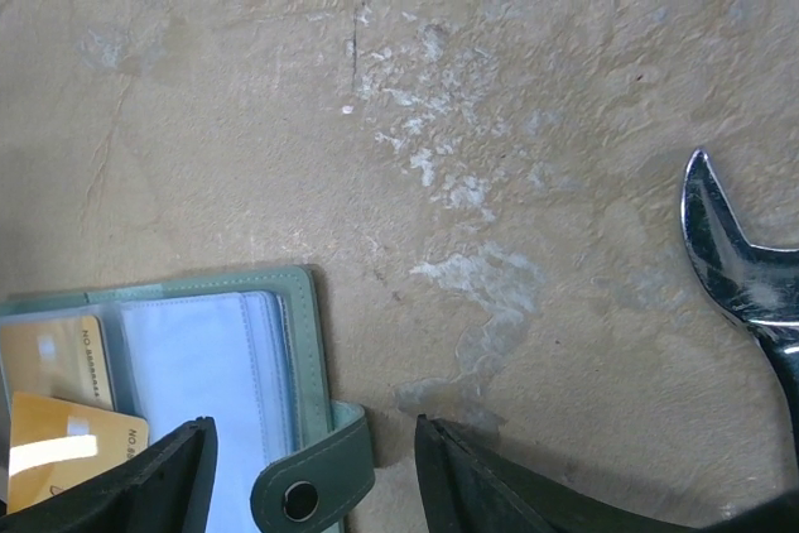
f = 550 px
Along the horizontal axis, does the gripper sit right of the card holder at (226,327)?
Yep

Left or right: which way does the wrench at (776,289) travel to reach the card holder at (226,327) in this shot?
left

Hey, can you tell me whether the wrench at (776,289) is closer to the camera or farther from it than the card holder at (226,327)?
closer

